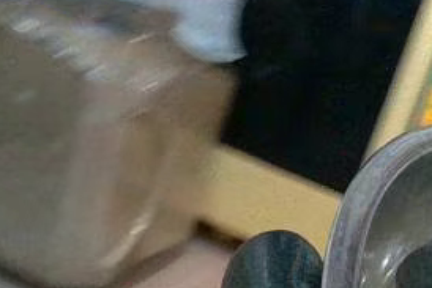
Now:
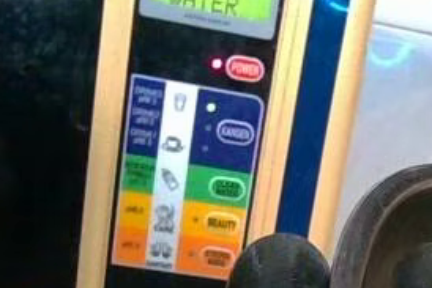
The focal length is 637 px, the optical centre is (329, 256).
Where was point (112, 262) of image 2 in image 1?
hidden
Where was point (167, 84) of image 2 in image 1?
out of view
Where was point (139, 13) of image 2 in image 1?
out of view
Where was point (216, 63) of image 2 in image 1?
out of view
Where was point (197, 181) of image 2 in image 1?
out of view
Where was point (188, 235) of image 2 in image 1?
out of view
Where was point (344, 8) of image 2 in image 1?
out of view
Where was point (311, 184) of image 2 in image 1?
out of view
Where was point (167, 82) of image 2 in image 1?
out of view
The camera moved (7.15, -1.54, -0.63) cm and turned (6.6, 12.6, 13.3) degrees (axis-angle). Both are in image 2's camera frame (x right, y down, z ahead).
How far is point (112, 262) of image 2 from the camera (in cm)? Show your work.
Match in image 1: hidden, so can't triangulate
Depth ~ 33.1 cm
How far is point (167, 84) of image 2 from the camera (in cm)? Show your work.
Match in image 1: out of view, so can't triangulate
Depth ~ 31.8 cm
